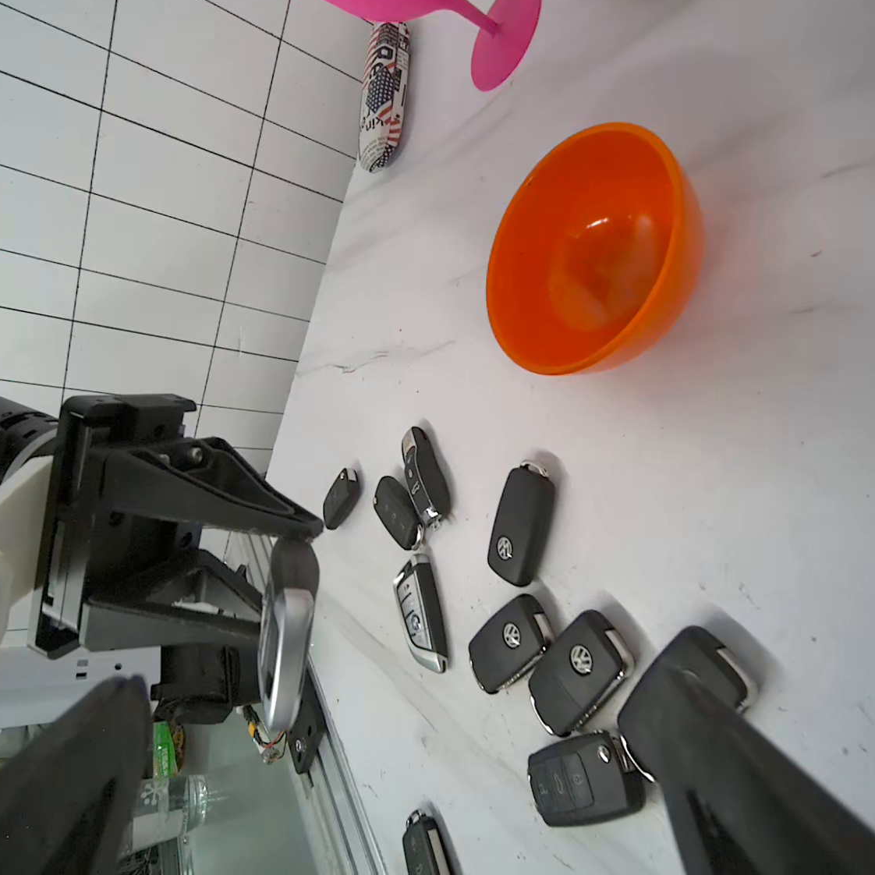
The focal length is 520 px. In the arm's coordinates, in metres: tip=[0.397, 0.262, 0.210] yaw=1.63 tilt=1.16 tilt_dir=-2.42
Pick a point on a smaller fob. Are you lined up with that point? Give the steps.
Smaller fob: pixel (526, 509)
Where the gripper would land if lowered straight down: (814, 657)
Offset right in the picture ~ -0.126 m
Offset up in the picture ~ 0.068 m
Picture right, in the arm's axes = (cos(yaw), sin(yaw)) = (cos(1.63), sin(1.63)) = (-0.059, 0.998)
Picture up, in the arm's axes = (-sin(yaw), cos(yaw)) = (-0.998, -0.059)
Move = offset right * picture right + offset up * picture up = -0.126 * (-0.059, 0.998) + 0.068 * (-0.998, -0.059) = (-0.060, -0.130) m
Goal = tip + move = (0.397, 0.262) + (-0.060, -0.130) = (0.337, 0.132) m
Distance to move = sqrt((-0.060)**2 + (-0.130)**2) = 0.143 m
Lined up (within 0.02 m)? 0.143 >= 0.02, so no
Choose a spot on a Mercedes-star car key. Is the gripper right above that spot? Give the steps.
Mercedes-star car key: pixel (582, 775)
Where the gripper would land if lowered straight down: (814, 657)
Offset right in the picture ~ -0.104 m
Offset up in the picture ~ -0.056 m
Picture right, in the arm's axes = (cos(yaw), sin(yaw)) = (cos(1.63), sin(1.63)) = (-0.059, 0.998)
Picture up, in the arm's axes = (-sin(yaw), cos(yaw)) = (-0.998, -0.059)
Move = offset right * picture right + offset up * picture up = -0.104 * (-0.059, 0.998) + (-0.056) * (-0.998, -0.059) = (0.062, -0.100) m
Goal = tip + move = (0.397, 0.262) + (0.062, -0.100) = (0.459, 0.162) m
Distance to move = sqrt(0.062**2 + (-0.100)**2) = 0.118 m
Lined up (within 0.02 m)? 0.118 >= 0.02, so no
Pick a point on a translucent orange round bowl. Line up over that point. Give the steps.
Translucent orange round bowl: pixel (593, 268)
Where the gripper would land if lowered straight down: (814, 657)
Offset right in the picture ~ -0.054 m
Offset up in the picture ~ 0.182 m
Picture right, in the arm's axes = (cos(yaw), sin(yaw)) = (cos(1.63), sin(1.63)) = (-0.059, 0.998)
Picture up, in the arm's axes = (-sin(yaw), cos(yaw)) = (-0.998, -0.059)
Move = offset right * picture right + offset up * picture up = -0.054 * (-0.059, 0.998) + 0.182 * (-0.998, -0.059) = (-0.178, -0.065) m
Goal = tip + move = (0.397, 0.262) + (-0.178, -0.065) = (0.219, 0.197) m
Distance to move = sqrt((-0.178)**2 + (-0.065)**2) = 0.189 m
Lined up to begin with (within 0.02 m)? 0.189 >= 0.02, so no
